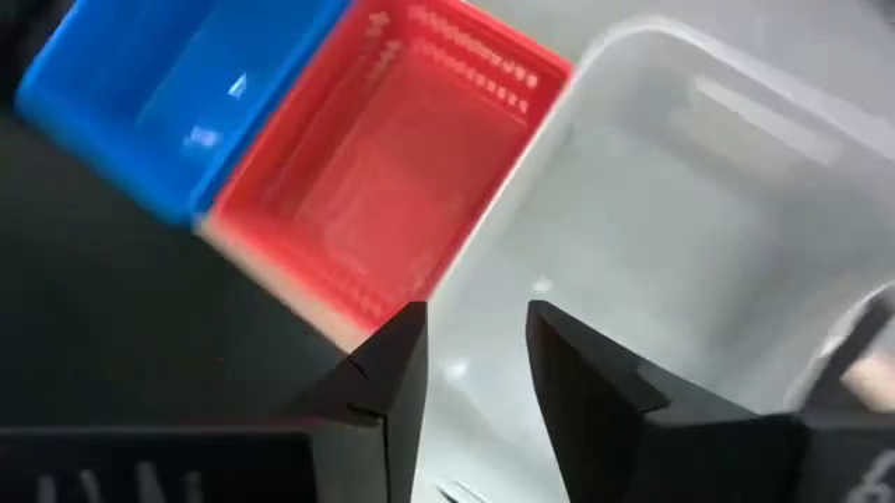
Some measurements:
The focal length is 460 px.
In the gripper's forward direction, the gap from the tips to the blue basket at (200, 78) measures 9.3 in.
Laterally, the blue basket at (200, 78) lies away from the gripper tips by 7.0 in left.
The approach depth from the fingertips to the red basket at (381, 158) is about 7.9 in.
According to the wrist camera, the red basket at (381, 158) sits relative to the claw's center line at 0.3 in up.
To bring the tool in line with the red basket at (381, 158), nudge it left.
